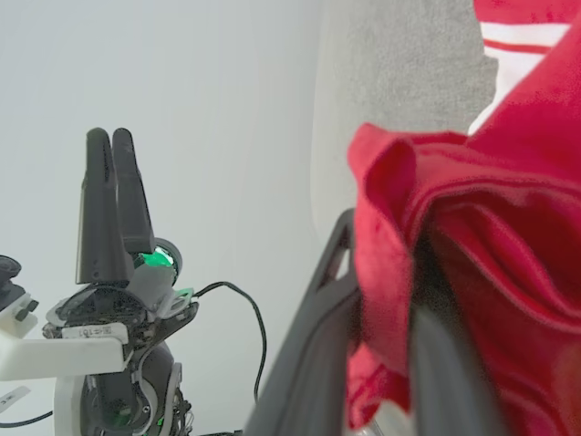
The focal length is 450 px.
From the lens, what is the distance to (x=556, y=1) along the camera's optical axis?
14.8 cm

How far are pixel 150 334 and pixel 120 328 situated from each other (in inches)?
1.01

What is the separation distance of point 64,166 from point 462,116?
0.684 meters

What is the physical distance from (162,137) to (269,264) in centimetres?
28.9

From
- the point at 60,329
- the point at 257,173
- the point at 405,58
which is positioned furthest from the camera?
the point at 257,173

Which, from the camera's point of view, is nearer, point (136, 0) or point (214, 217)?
point (136, 0)

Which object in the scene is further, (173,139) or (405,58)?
(173,139)

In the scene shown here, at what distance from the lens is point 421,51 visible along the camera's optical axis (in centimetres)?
28.6

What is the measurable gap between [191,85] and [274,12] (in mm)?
174

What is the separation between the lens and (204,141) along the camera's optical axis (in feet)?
2.496

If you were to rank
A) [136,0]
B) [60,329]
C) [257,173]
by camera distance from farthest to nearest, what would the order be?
1. [257,173]
2. [136,0]
3. [60,329]

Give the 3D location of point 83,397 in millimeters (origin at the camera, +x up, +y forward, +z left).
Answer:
(-106, 292, 121)

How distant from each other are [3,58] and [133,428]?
0.617 meters

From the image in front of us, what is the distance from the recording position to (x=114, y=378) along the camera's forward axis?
11.11 inches

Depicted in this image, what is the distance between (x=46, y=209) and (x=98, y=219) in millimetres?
579

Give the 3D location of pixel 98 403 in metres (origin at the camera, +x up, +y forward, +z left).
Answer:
(-0.110, 0.292, 0.112)

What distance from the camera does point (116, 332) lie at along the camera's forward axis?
25.4 centimetres

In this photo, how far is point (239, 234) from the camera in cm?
82.5

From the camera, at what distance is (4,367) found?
25.8 cm

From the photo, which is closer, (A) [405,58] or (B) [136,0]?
(A) [405,58]

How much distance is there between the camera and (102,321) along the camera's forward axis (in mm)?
259

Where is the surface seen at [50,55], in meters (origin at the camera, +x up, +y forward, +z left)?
(0.237, 0.697, 0.343)

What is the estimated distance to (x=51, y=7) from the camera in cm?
67.7
